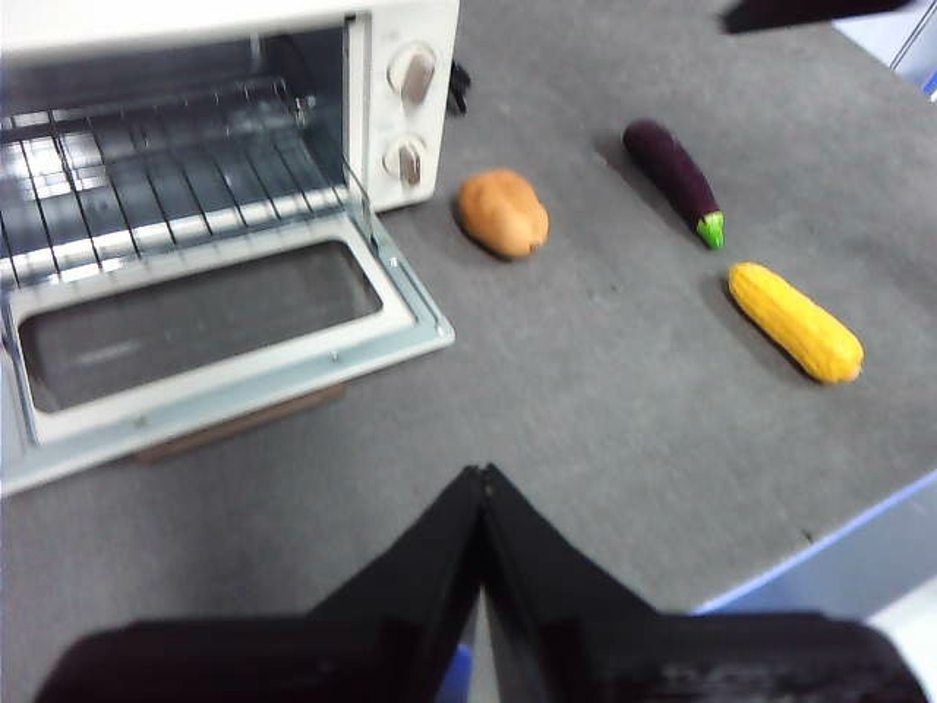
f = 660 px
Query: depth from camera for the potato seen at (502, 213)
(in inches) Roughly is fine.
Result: 22
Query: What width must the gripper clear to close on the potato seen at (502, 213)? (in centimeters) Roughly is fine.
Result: 7
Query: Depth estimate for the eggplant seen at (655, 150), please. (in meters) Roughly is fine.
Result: 0.67
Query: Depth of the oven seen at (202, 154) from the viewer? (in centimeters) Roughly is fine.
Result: 55
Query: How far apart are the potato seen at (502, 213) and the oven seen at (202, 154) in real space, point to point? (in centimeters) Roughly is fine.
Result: 25
